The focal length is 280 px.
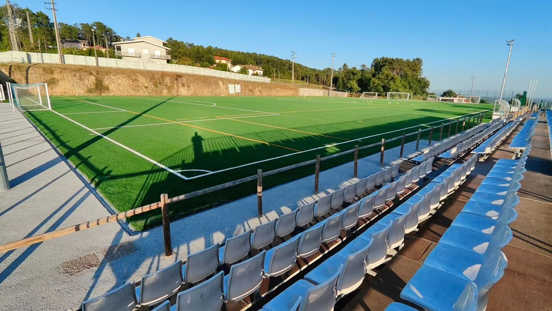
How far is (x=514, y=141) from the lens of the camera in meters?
11.8

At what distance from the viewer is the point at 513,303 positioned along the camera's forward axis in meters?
3.08

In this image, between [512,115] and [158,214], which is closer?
[158,214]

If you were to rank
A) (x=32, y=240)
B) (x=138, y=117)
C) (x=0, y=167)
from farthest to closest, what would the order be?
(x=138, y=117) → (x=0, y=167) → (x=32, y=240)

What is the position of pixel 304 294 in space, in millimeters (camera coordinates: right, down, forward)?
(330, 1622, 3254)

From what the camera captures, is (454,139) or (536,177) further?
(454,139)

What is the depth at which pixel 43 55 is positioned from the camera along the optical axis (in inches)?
1887

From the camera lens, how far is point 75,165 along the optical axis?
995cm

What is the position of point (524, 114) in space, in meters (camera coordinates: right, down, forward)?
(28.78, -4.77, 32.19)

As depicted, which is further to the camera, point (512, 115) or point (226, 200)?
point (512, 115)

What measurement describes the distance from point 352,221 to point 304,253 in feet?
4.52

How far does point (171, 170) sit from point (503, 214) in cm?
903

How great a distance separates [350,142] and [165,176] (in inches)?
401

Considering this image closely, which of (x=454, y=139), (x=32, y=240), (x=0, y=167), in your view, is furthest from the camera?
(x=454, y=139)

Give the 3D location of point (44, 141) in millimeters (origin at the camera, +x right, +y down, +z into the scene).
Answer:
(-11165, -674, 13398)

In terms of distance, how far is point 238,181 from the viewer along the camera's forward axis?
6184 millimetres

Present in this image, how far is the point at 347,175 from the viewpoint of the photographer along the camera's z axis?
9586 mm

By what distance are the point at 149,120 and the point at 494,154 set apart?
20995mm

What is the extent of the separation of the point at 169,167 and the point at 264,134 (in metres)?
7.69

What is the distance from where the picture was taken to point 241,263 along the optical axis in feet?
10.6

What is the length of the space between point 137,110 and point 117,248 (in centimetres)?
2567

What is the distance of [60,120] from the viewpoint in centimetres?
1933

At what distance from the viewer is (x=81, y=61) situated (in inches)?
2076
